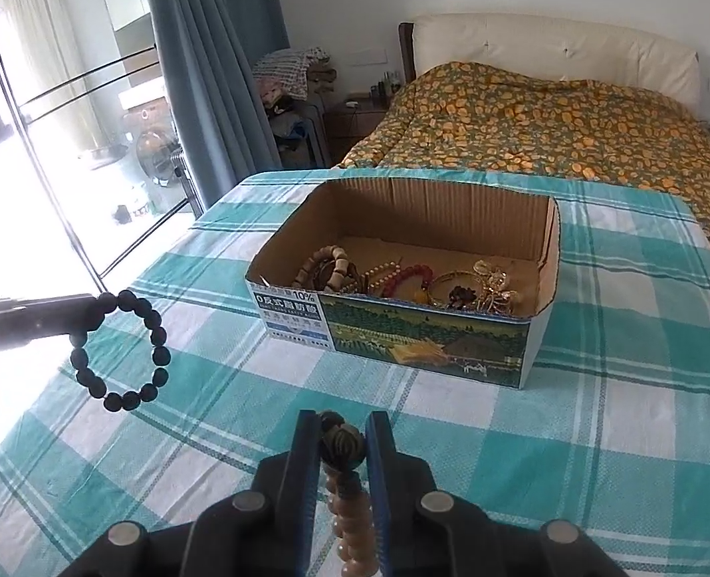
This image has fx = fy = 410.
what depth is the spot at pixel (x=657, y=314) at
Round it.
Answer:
about 0.36 m
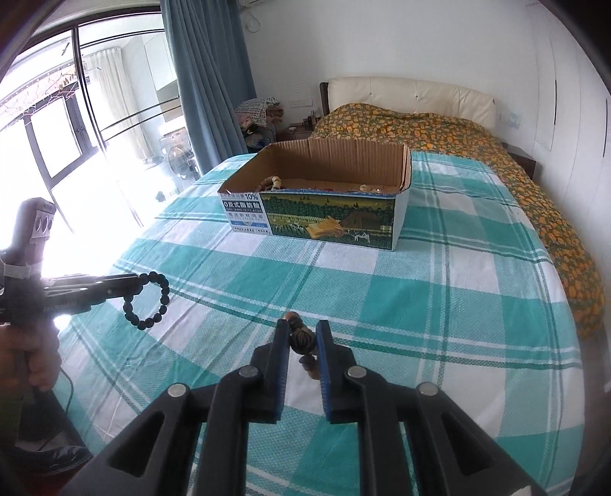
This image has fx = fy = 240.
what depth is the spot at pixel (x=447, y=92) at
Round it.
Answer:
about 1.36 m
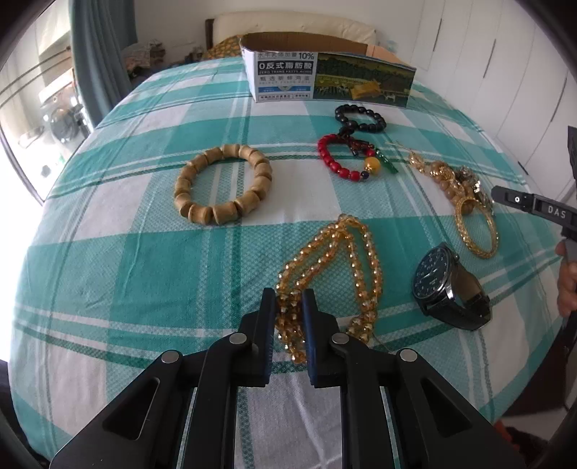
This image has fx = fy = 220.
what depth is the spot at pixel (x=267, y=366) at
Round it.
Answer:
about 0.07 m
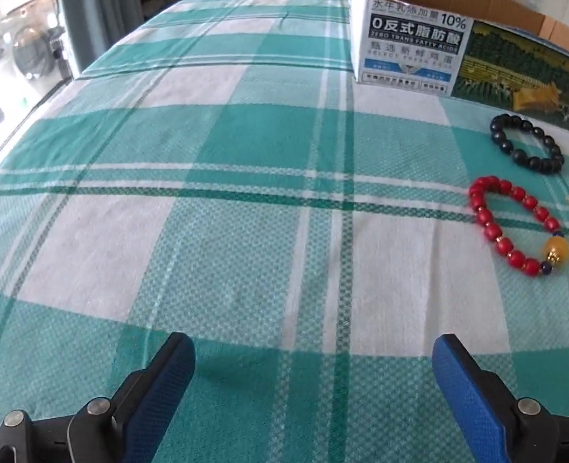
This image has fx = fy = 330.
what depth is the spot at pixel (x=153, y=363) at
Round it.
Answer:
about 0.09 m
